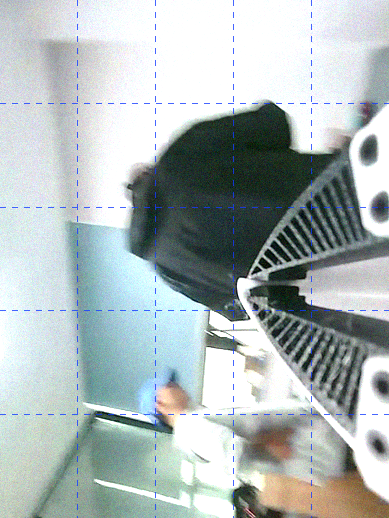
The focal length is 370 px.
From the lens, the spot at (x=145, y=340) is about 7.8 feet away.
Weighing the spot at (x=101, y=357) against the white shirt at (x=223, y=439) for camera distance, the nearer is the white shirt at (x=223, y=439).
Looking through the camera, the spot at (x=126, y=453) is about 8.7 feet away.
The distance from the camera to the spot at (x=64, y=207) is 7.1 feet.
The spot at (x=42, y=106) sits 6.0 feet from the camera.
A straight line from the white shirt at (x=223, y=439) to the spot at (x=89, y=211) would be 4.8 feet long.
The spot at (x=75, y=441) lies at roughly 9.1 feet from the camera.
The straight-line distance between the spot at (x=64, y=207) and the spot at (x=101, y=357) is 3.5 feet.
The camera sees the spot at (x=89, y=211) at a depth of 6.9 feet.
